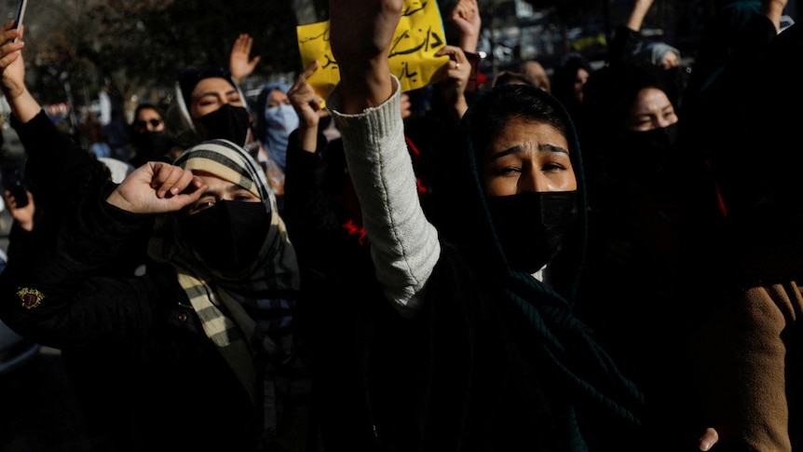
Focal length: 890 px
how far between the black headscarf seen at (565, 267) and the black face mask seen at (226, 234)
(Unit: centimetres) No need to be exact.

About 47 centimeters.

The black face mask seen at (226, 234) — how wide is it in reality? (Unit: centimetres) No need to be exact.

12 centimeters

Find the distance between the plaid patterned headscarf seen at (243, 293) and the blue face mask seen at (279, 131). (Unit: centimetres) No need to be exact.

The distance is about 108 centimeters.

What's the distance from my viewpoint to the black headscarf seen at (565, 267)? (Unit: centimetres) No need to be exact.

Its depth is about 113 centimeters.

